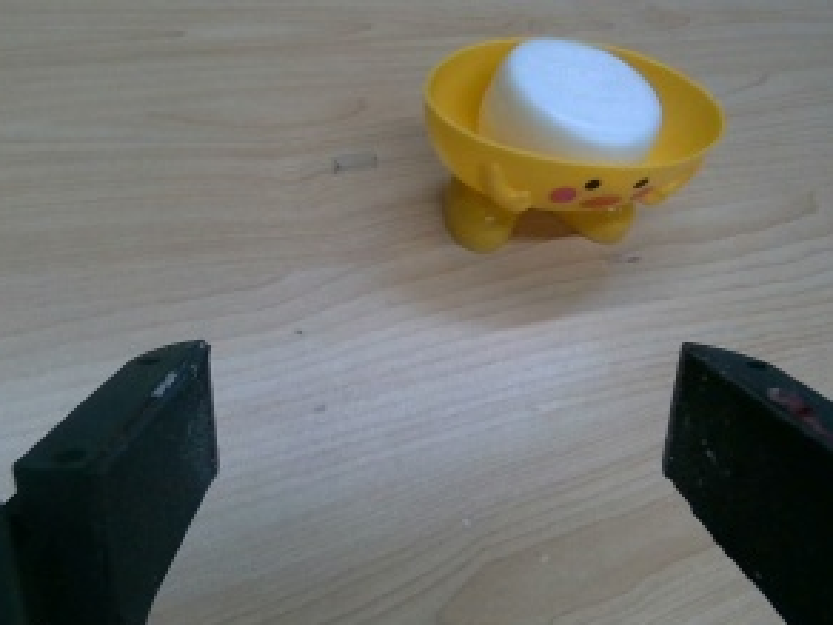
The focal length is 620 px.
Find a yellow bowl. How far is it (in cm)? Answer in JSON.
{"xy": [509, 178], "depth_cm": 22.0}
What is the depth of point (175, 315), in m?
0.21
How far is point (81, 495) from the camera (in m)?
0.06
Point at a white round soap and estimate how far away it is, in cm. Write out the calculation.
Location: (569, 101)
Edge pixels: (491, 81), (660, 123)
Apparent size = √((660 − 491)² + (123 − 81)²) = 174 px
Real size ≈ 6.4 cm
Distance = focal length × real size / apparent size = 620 × 6.4 / 174 = 22.8 cm
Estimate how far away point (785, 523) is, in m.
0.07
